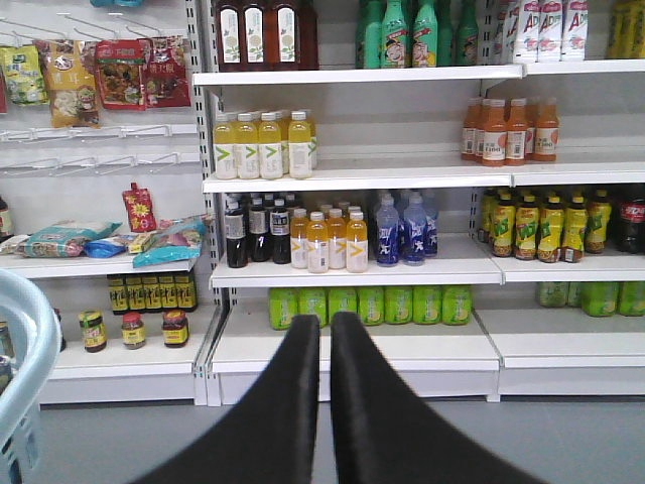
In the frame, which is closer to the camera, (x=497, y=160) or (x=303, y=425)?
(x=303, y=425)

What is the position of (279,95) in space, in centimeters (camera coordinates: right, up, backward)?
(-12.9, 42.0, -161.1)

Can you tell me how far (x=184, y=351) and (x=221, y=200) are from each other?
20.51 inches

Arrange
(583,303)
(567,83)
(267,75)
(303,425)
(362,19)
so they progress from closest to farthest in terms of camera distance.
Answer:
1. (303,425)
2. (267,75)
3. (362,19)
4. (567,83)
5. (583,303)

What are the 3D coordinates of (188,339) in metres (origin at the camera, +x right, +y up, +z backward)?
(-0.436, -0.381, -1.672)

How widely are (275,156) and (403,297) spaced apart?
641mm

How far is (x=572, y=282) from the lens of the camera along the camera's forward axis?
5.668 feet

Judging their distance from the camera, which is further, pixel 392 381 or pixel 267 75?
pixel 267 75

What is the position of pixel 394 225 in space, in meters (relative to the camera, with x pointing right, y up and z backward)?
(0.231, 0.000, -1.539)

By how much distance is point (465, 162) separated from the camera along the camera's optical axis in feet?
5.257

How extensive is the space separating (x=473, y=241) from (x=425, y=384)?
523mm

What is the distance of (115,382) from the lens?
1.568 meters

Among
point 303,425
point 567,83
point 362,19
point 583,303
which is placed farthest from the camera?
point 583,303

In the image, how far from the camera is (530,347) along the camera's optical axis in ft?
5.173

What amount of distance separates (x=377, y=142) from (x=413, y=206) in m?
0.275

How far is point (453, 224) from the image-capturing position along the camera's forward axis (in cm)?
178.7

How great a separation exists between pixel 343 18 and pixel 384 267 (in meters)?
0.802

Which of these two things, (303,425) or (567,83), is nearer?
(303,425)

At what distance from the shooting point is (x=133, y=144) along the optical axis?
5.616 feet

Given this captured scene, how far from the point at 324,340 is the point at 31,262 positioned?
3.053ft

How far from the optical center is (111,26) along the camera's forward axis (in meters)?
1.618

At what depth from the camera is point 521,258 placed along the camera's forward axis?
5.178 feet

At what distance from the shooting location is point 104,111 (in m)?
1.673
